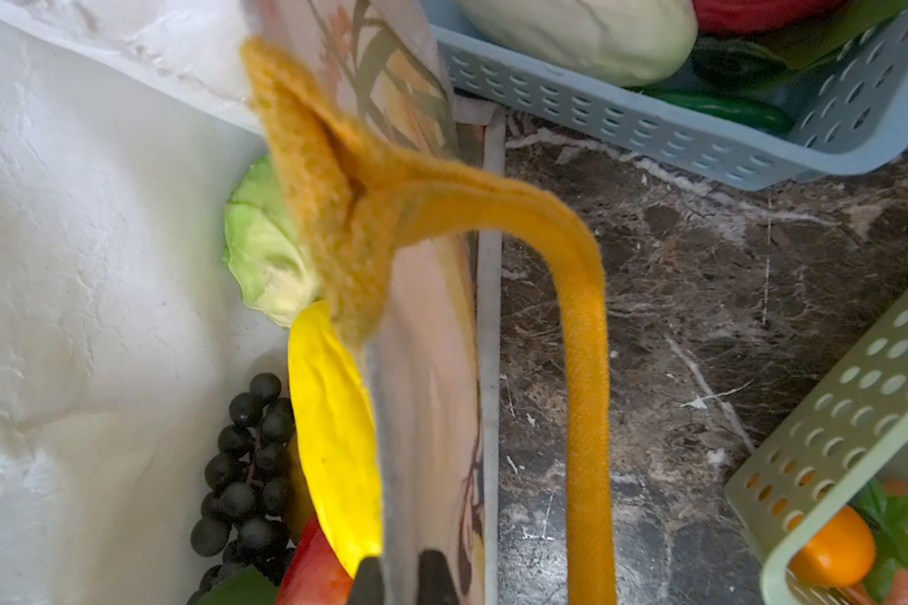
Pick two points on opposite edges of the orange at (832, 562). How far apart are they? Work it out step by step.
Real size ~ 2.9 cm
Endpoints: (811, 584), (868, 528)
Size in pixels = sqrt((868 - 811)**2 + (584 - 528)**2) = 80 px
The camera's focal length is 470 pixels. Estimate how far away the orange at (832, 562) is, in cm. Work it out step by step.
Depth = focal length * real size / size in pixels = 470 * 2.9 / 80 = 17.0 cm
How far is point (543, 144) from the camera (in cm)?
26.9
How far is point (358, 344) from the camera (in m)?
0.066
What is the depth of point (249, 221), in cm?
22.3
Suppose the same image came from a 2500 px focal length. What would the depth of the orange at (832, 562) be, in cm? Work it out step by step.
Depth = focal length * real size / size in pixels = 2500 * 2.9 / 80 = 90.6 cm
